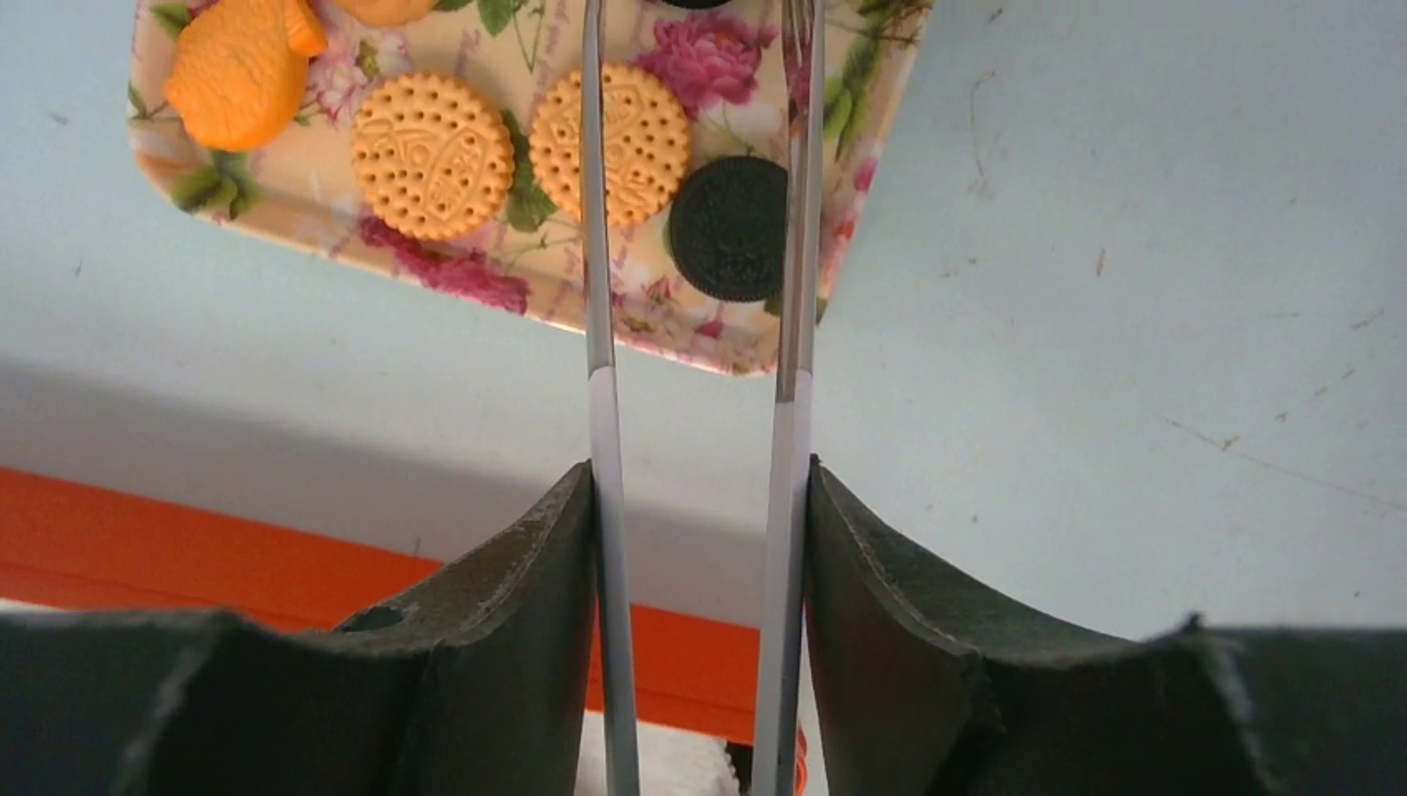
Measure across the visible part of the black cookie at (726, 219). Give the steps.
Physical size ≈ 4.3 cm
Edge pixels: (724, 299), (729, 158)
Size in the image = √((729 − 724)² + (299 − 158)²) = 141 px
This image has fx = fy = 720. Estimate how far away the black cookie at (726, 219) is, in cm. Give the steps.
Distance from the camera = focal length × physical size / size in the image = 720 × 4.3 / 141 = 22.0 cm
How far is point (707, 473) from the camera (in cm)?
25.8
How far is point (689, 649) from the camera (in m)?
0.25
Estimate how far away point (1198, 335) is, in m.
0.25
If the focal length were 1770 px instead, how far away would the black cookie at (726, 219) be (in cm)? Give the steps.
Distance from the camera = focal length × physical size / size in the image = 1770 × 4.3 / 141 = 54.0 cm
